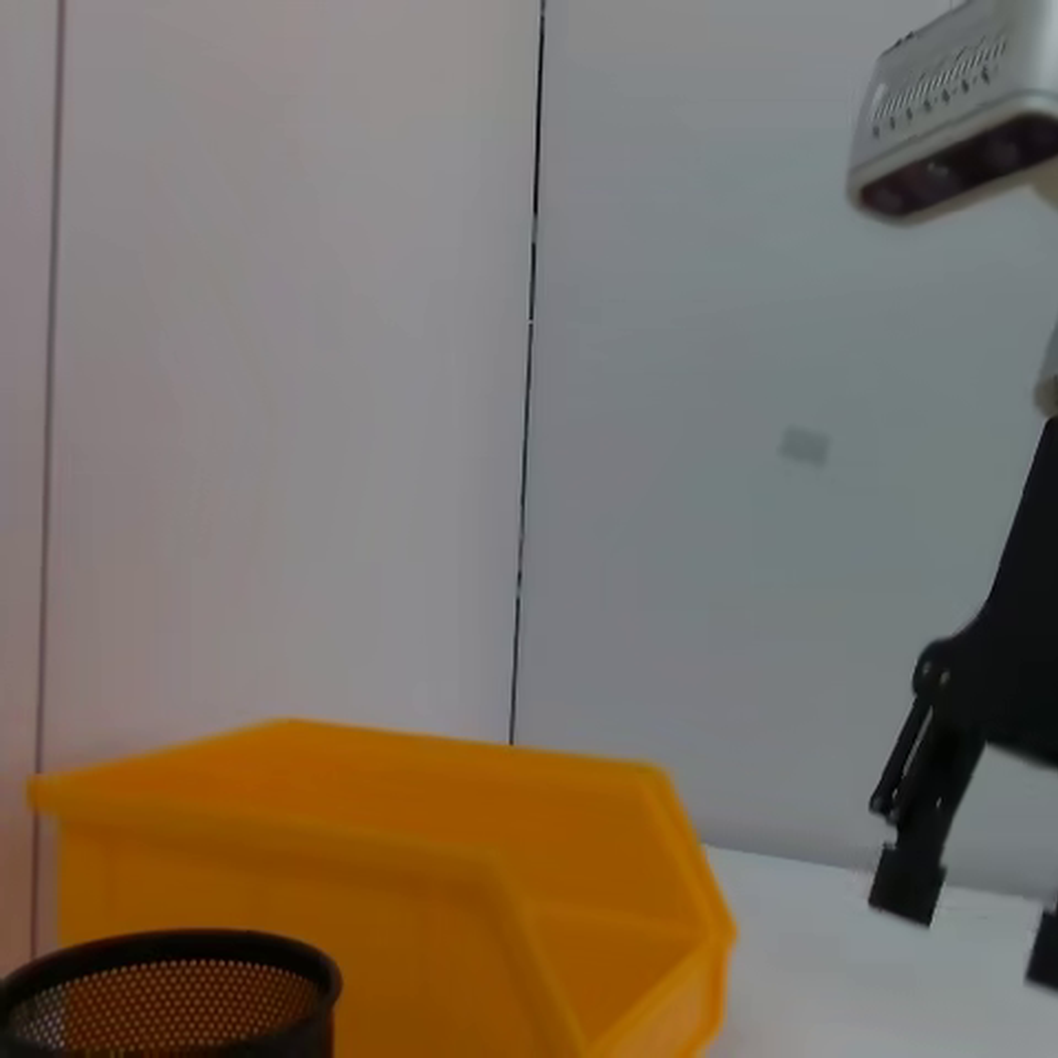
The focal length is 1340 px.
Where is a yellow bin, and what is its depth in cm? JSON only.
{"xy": [378, 884], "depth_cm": 41.4}
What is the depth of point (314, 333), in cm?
69.1
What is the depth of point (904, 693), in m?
0.821
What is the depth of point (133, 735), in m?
0.588
